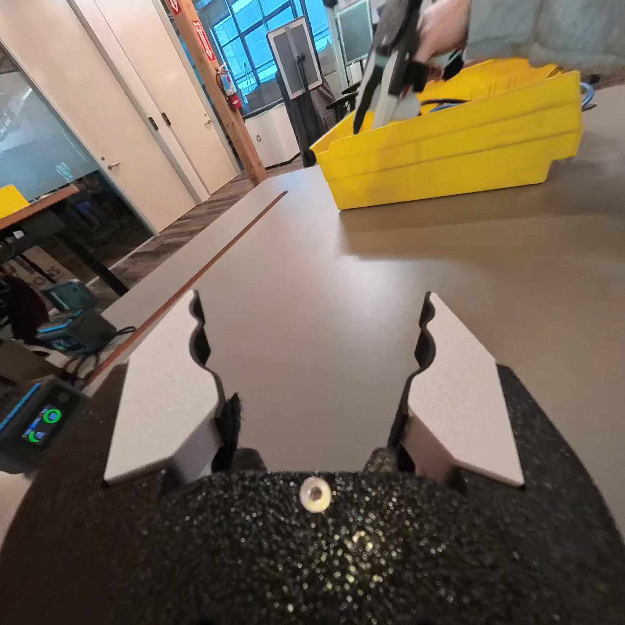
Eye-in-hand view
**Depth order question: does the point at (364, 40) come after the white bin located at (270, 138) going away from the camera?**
no

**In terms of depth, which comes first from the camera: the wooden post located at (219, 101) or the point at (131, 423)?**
point at (131, 423)

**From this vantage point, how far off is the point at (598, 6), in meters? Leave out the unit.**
0.219

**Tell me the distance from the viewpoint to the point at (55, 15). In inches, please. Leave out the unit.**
108.4

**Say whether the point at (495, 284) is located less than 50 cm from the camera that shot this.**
yes

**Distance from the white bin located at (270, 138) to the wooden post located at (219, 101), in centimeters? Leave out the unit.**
117.6

